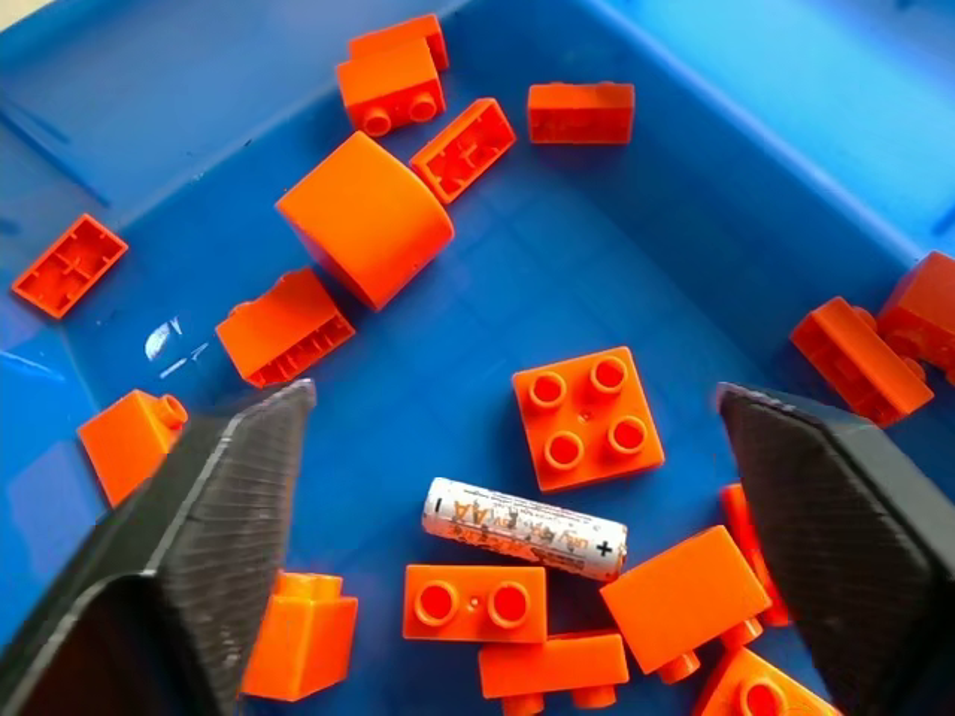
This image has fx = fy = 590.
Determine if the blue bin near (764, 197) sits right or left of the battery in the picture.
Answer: right
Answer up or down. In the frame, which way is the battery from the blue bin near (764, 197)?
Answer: down
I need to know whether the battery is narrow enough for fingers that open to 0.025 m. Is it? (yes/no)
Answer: yes
